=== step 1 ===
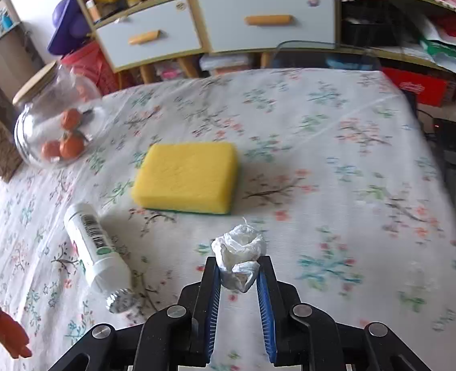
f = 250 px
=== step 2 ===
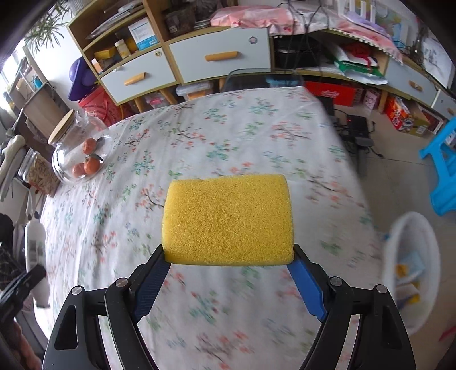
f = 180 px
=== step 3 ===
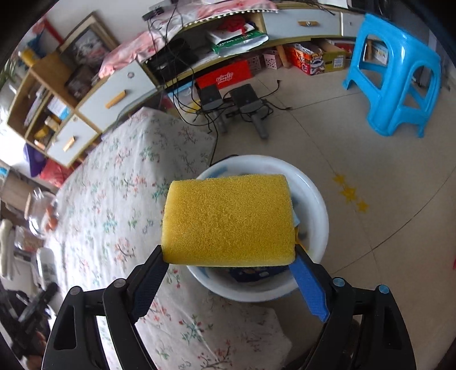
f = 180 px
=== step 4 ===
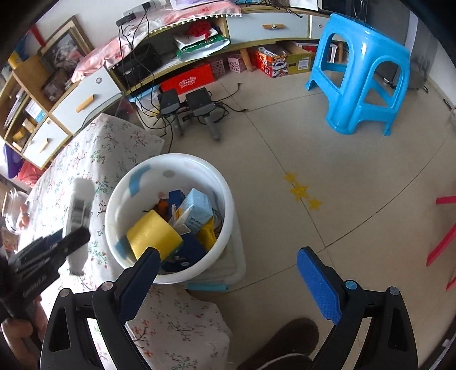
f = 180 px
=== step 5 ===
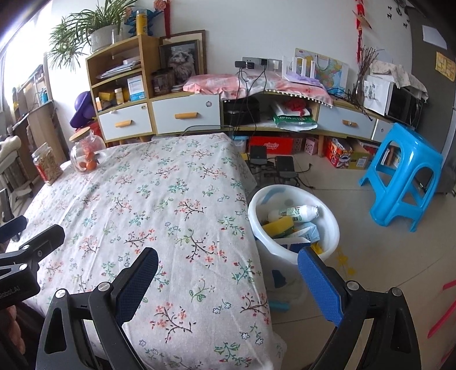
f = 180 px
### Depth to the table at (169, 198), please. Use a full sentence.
The distance from the camera to the table at (169, 198) comes out to 34.6 centimetres.

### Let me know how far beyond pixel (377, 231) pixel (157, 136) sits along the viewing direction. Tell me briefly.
The extra depth of pixel (157, 136) over pixel (377, 231) is 38.3 centimetres.

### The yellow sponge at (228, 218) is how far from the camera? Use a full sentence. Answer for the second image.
Looking through the camera, the yellow sponge at (228, 218) is about 10.4 centimetres away.

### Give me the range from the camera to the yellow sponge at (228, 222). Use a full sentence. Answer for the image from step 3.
Relative to the camera, the yellow sponge at (228, 222) sits at a depth of 10.2 centimetres.

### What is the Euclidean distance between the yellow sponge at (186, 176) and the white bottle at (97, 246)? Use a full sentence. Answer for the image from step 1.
Between the yellow sponge at (186, 176) and the white bottle at (97, 246), the distance is 9.4 centimetres.

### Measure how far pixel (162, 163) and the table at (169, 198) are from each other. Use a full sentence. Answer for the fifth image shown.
The Euclidean distance from pixel (162, 163) to the table at (169, 198) measures 15.1 centimetres.

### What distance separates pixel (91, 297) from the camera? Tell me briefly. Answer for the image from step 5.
The range from the camera to pixel (91, 297) is 5.2 centimetres.

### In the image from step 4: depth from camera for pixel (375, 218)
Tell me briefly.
Pixel (375, 218) sits 43.6 centimetres from the camera.

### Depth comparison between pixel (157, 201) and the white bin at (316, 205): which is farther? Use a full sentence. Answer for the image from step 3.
Looking at pixel (157, 201) and the white bin at (316, 205), the one further back is pixel (157, 201).

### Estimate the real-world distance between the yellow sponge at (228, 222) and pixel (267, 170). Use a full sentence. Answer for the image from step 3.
distance from the yellow sponge at (228, 222) to pixel (267, 170) is roughly 16.6 centimetres

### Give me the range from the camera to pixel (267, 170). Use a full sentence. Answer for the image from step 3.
From where the picture was taken, pixel (267, 170) is about 24.7 centimetres away.

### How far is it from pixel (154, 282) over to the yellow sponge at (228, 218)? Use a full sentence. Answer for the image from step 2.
The vector from pixel (154, 282) to the yellow sponge at (228, 218) has a length of 5.6 centimetres.

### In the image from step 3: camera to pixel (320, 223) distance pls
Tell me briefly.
The range from the camera to pixel (320, 223) is 19.2 centimetres.

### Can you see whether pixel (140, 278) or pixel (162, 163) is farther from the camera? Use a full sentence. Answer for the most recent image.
Of pixel (140, 278) and pixel (162, 163), the one farther from the camera is pixel (162, 163).

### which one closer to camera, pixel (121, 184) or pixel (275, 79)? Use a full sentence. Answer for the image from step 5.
Looking at pixel (121, 184) and pixel (275, 79), the camera sits closer to pixel (121, 184).

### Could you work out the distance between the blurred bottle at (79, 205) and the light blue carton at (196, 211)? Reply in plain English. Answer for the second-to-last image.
Straight-line distance, the blurred bottle at (79, 205) to the light blue carton at (196, 211): 16.4 centimetres.

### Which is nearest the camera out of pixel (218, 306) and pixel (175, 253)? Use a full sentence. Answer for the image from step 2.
Between pixel (175, 253) and pixel (218, 306), the nearer to the camera turns out to be pixel (175, 253).

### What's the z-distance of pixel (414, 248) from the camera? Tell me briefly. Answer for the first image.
Pixel (414, 248) appears at a camera distance of 14.8 centimetres.

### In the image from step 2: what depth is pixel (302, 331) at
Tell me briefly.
In camera coordinates, pixel (302, 331) has a depth of 12.8 centimetres.

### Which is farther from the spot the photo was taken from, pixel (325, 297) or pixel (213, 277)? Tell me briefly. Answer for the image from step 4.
For pixel (325, 297) versus pixel (213, 277), the deeper object is pixel (213, 277).

